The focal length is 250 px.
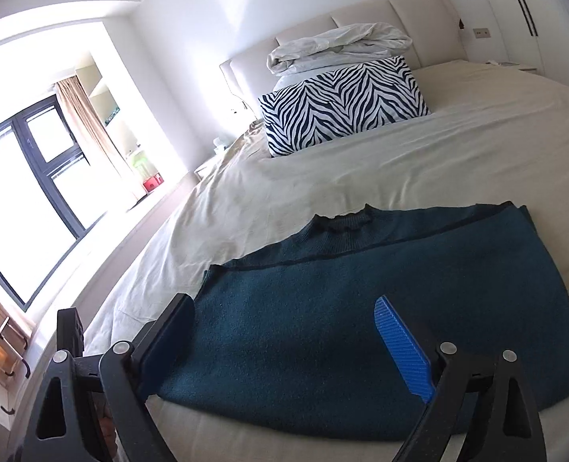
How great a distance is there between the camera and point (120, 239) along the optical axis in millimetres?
1352

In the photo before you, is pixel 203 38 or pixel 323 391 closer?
pixel 323 391

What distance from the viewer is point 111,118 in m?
1.836

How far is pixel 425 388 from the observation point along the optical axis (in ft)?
0.189

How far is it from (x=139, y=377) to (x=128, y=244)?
1.592m

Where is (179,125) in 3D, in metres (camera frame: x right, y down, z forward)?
(-0.967, -0.971, 1.978)

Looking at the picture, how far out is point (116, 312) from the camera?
19.64 inches

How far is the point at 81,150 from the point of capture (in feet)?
5.933

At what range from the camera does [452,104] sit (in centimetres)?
57.2

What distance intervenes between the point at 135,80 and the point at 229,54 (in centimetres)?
84.9

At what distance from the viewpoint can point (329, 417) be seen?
172mm

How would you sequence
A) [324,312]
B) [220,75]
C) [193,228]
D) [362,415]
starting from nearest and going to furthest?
[362,415], [324,312], [193,228], [220,75]

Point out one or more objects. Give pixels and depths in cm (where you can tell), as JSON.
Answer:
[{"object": "padded headboard", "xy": [370, 16]}, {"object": "large window", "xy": [20, 195]}, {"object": "sweater", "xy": [350, 310], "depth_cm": 25.6}, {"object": "crumpled white duvet", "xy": [338, 48], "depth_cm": 77.5}, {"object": "zebra-striped pillow", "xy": [342, 104], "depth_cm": 73.2}]

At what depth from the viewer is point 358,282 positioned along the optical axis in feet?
0.922

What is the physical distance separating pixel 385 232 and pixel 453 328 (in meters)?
0.175

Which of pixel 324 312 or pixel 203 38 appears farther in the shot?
pixel 203 38

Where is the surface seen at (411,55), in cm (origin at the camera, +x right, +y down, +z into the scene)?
(85.9, -118.3, 118.4)

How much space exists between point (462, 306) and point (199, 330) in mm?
346
